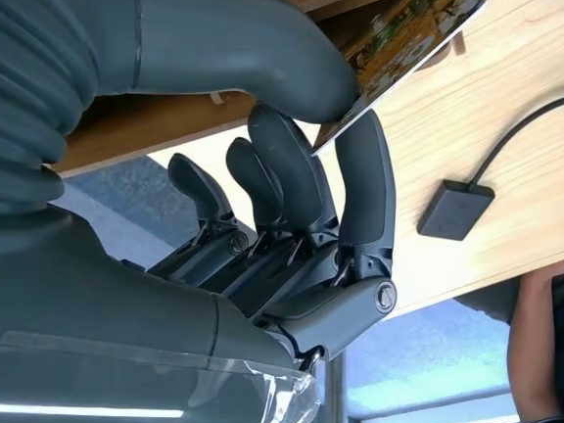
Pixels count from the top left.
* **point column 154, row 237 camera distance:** 1.356 m
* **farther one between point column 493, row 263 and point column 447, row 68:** Point column 493, row 263
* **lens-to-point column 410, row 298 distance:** 0.563 m
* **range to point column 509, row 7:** 0.285 m
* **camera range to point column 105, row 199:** 1.274 m
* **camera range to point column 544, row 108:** 0.338 m
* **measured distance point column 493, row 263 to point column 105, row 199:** 1.094 m
